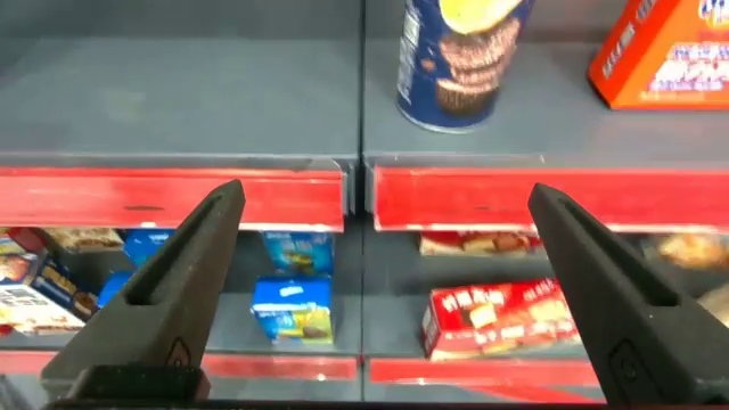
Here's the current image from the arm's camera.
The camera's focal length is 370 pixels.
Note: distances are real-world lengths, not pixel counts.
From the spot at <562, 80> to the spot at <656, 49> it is 60 mm.
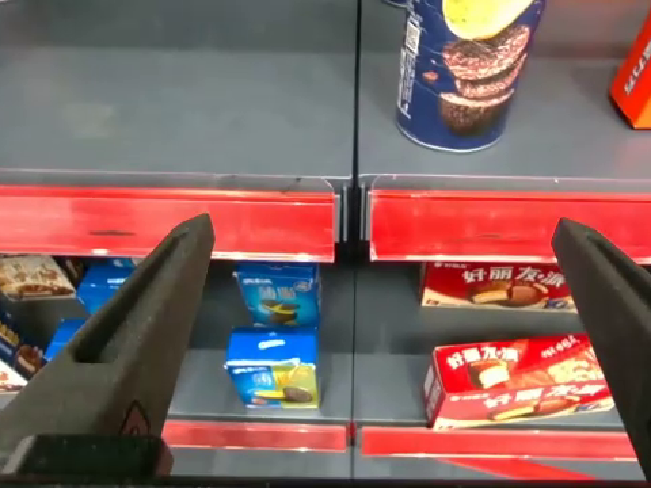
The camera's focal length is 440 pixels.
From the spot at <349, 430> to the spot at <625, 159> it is 430 mm.
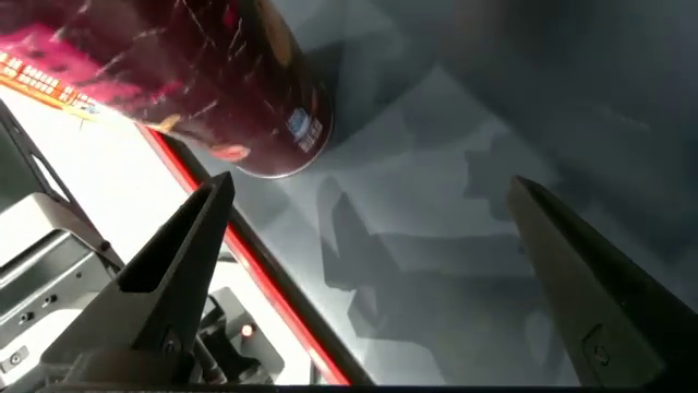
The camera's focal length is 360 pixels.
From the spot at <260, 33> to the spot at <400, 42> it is 120 mm.
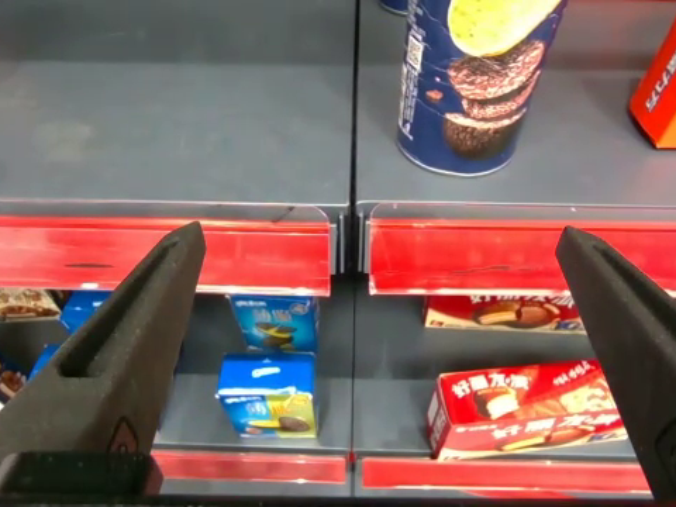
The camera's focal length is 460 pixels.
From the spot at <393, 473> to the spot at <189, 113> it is 449 mm.
